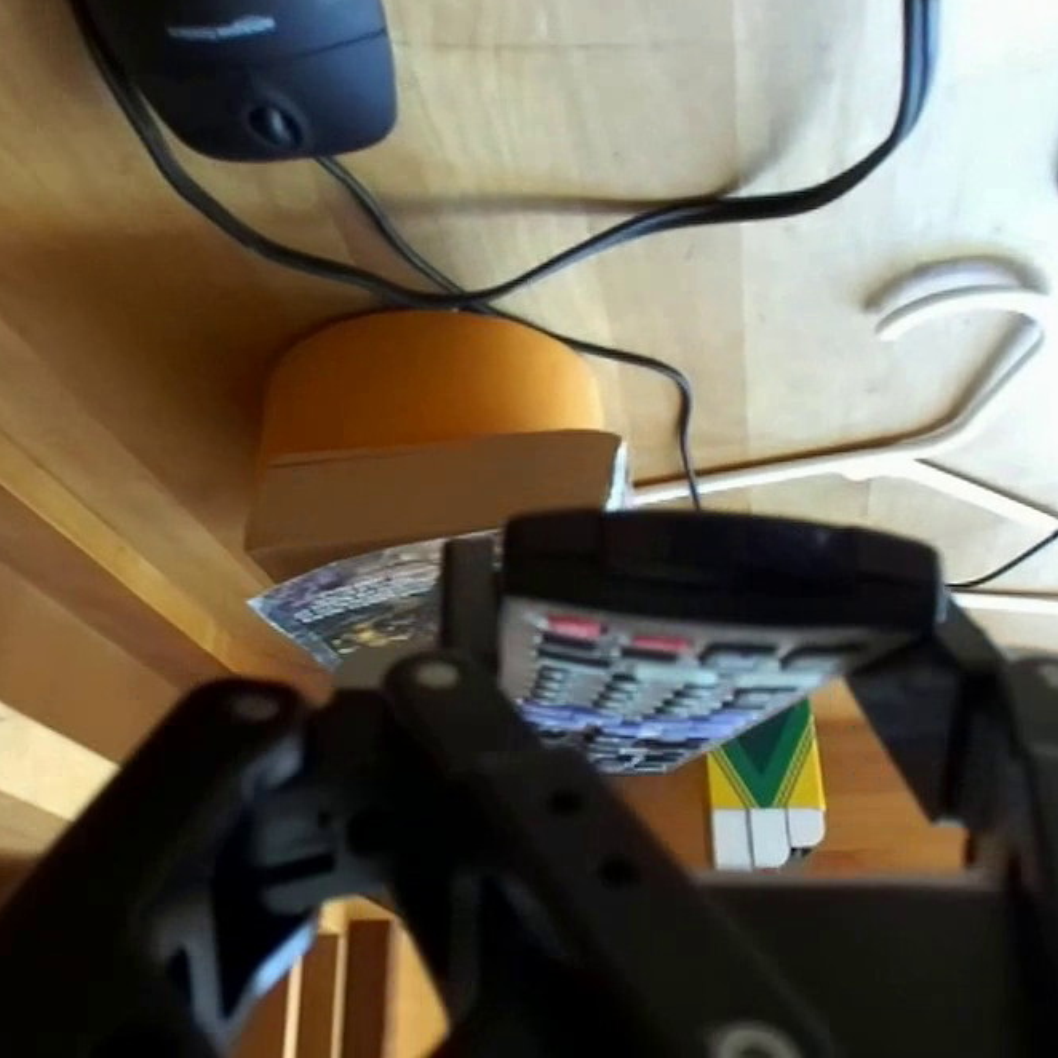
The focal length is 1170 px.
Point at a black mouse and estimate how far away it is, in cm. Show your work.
Position in the image: (229, 0)
Opposite edges: (95, 33), (385, 33)
Size in pixels = 385 - 95 = 290 px
Real size ≈ 6.1 cm
Depth = focal length * real size / size in pixels = 1170 * 6.1 / 290 = 24.6 cm
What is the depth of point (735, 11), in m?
0.27
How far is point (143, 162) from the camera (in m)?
0.31
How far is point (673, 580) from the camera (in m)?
0.12
